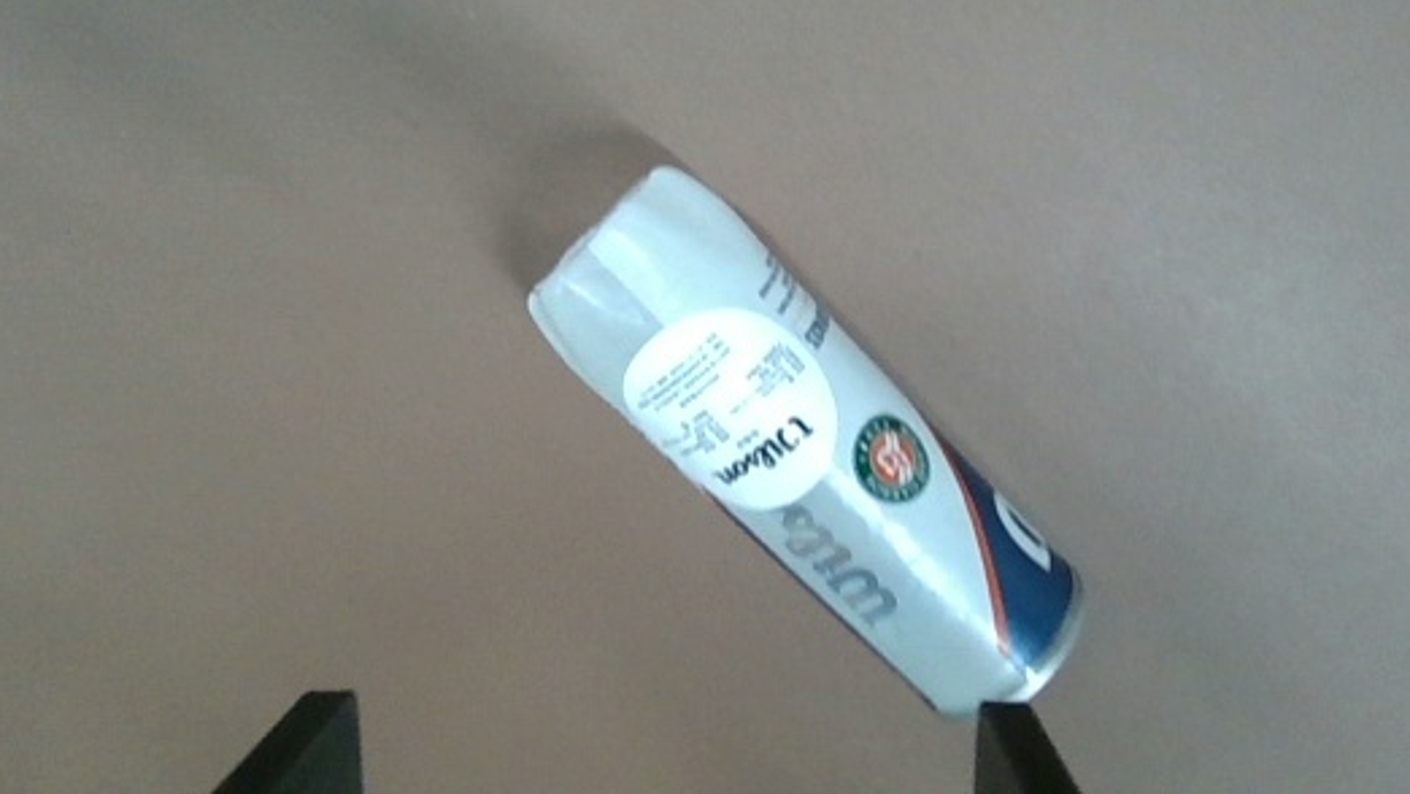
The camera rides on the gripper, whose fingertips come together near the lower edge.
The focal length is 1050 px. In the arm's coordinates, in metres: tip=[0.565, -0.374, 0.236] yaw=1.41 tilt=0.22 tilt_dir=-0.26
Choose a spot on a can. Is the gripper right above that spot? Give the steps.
Can: pixel (682, 320)
Going straight down, the gripper lands at: (712, 405)
Gap right in the picture ~ -0.009 m
Gap up in the picture ~ 0.027 m
Picture right, in the arm's axes = (cos(yaw), sin(yaw)) = (cos(1.41), sin(1.41)) = (0.160, 0.987)
Picture up, in the arm's axes = (-sin(yaw), cos(yaw)) = (-0.987, 0.160)
Move = gap right * picture right + gap up * picture up = -0.009 * (0.160, 0.987) + 0.027 * (-0.987, 0.160) = (-0.028, -0.005) m
Target = tip + move = (0.565, -0.374) + (-0.028, -0.005) = (0.537, -0.379) m
Length of the move = sqrt((-0.028)**2 + (-0.005)**2) = 0.028 m
Lined up (within 0.02 m)? 0.028 >= 0.02, so no
